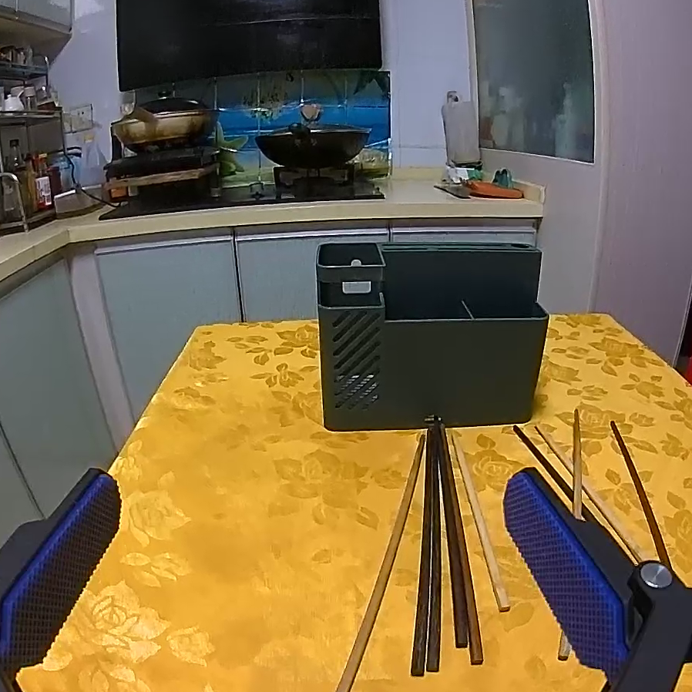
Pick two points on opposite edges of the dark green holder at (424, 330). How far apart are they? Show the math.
Physical size ≈ 16.1 cm
Edges: (431, 244), (435, 417)
Size in pixels = √((435 − 431)² + (417 − 244)²) = 173 px
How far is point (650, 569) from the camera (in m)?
0.06
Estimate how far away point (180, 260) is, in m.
1.11
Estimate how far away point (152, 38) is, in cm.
122.9
